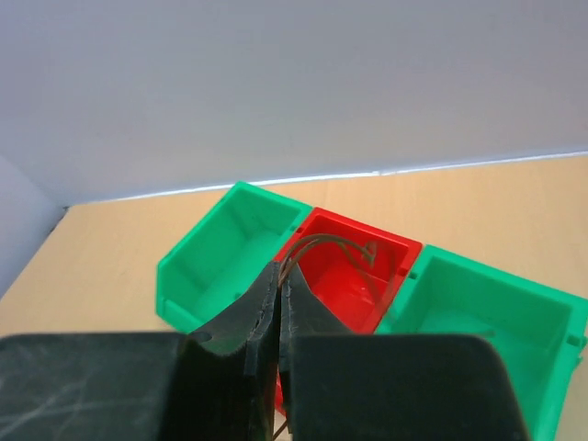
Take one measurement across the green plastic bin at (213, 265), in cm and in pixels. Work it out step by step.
True size ≈ 18.8 cm
Opposite edges: (162, 317), (280, 196)
Size in the image = √((280 − 162)² + (317 − 196)²) = 169 px
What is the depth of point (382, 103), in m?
0.43
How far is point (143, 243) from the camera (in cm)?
54.9
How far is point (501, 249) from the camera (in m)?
0.38
